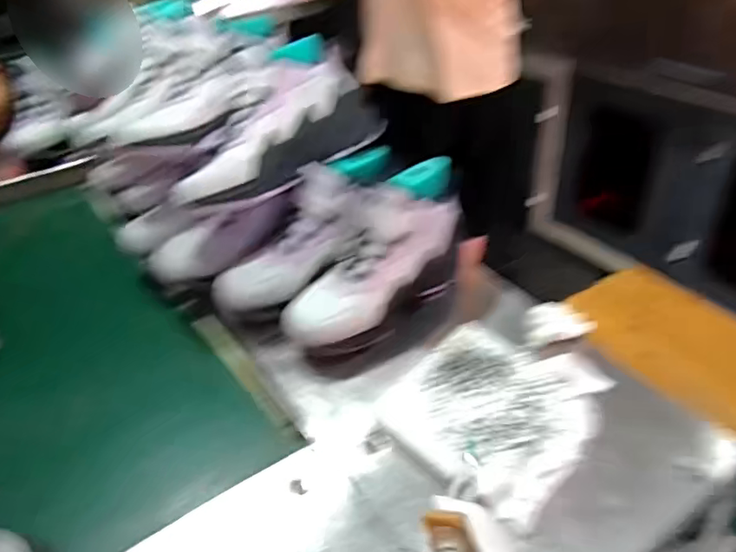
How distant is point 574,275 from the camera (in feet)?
6.57

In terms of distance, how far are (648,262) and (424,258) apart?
49.37 inches

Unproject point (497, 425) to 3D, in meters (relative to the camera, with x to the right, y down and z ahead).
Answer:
(0.112, 0.130, 0.500)

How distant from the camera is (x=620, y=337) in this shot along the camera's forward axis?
38.65 inches

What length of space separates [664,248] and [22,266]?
1.54 meters

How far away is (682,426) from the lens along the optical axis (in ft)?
1.77

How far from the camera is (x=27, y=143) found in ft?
3.34

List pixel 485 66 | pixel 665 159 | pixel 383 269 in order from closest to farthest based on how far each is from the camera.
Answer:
pixel 383 269
pixel 485 66
pixel 665 159

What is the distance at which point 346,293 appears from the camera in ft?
1.95

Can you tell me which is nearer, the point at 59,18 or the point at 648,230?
the point at 59,18

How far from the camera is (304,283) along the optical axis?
2.123 feet

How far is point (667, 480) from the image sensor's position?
48.3 centimetres

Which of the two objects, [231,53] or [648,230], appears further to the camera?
[648,230]

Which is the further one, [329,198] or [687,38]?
[687,38]

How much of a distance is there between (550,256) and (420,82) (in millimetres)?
1104

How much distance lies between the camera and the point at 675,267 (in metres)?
1.58

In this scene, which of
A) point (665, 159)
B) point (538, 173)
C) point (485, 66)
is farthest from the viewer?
point (538, 173)

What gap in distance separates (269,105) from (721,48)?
141.8cm

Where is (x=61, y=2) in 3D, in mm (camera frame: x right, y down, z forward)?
(-633, -565, 1189)

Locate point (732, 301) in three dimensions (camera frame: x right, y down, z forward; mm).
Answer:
(970, 67, 1531)

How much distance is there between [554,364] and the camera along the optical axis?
0.54m

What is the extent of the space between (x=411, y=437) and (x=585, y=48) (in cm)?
161.7

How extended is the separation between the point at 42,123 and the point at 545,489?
1.03 metres
